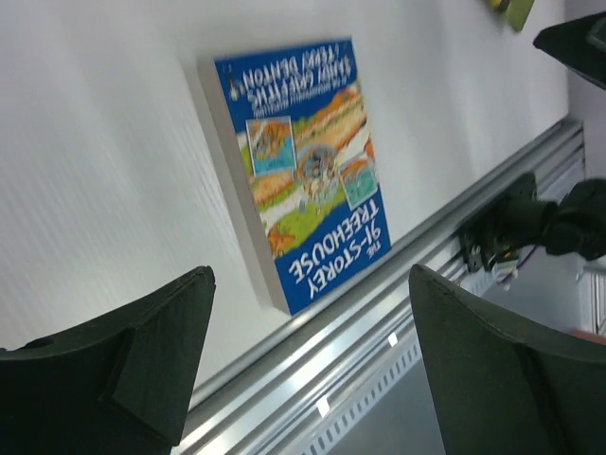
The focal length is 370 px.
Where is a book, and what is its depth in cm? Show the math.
Position in the image: (297, 135)
Edge pixels: (274, 50), (324, 294)
Size in the image = sqrt((324 - 274)**2 + (294 - 50)**2) = 249 px
Physical size ~ 19.4 cm
Distance = focal length * physical size / size in the image = 370 * 19.4 / 249 = 28.8 cm
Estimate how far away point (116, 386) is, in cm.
7.8
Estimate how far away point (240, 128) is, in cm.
25.2
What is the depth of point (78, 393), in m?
0.07
